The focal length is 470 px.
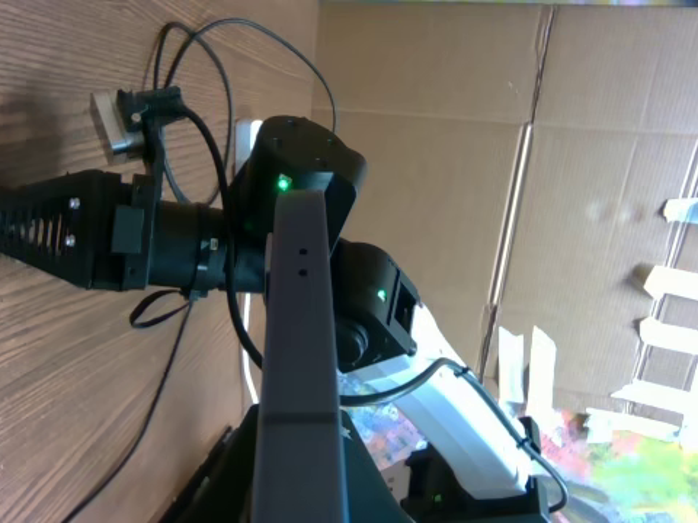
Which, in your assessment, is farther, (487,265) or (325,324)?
(487,265)

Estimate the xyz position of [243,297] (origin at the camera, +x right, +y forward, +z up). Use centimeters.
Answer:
(-17.1, 74.7, -5.7)

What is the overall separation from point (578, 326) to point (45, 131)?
3.356 feet

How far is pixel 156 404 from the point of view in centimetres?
52.1

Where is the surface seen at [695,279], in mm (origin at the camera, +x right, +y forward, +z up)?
(672, 977, -36)

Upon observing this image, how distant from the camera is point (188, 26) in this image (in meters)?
0.485

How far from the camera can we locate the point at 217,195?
1.972ft

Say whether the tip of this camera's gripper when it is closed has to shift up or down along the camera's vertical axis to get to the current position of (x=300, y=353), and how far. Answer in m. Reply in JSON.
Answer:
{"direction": "up", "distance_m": 0.018}

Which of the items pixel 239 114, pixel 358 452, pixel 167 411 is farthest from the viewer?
pixel 239 114

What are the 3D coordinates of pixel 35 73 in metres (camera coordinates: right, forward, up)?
(-0.213, 0.300, 0.128)

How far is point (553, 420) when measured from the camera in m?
1.093

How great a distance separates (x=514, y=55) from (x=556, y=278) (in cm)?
45.1

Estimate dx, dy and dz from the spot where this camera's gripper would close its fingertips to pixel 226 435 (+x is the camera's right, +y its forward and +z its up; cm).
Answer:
(-19.0, 65.2, -24.7)

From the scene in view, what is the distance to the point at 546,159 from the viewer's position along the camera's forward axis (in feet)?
3.170

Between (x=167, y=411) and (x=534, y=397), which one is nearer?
(x=167, y=411)

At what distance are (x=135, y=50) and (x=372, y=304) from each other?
1.022 feet

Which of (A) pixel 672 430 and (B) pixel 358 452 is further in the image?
(A) pixel 672 430

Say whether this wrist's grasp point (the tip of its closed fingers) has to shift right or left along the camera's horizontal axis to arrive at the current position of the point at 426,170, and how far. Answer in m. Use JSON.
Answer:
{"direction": "right", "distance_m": 0.169}

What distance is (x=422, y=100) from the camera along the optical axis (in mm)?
981

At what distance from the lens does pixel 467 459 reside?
393mm

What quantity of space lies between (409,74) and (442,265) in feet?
1.324

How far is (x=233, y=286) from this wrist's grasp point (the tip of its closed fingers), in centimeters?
21.8

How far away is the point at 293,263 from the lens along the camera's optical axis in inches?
4.04

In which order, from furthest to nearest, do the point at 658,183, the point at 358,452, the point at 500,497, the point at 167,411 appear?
1. the point at 658,183
2. the point at 167,411
3. the point at 500,497
4. the point at 358,452

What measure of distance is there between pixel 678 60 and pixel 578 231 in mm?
340

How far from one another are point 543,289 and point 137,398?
83.5cm

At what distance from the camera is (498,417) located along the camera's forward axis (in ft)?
1.328
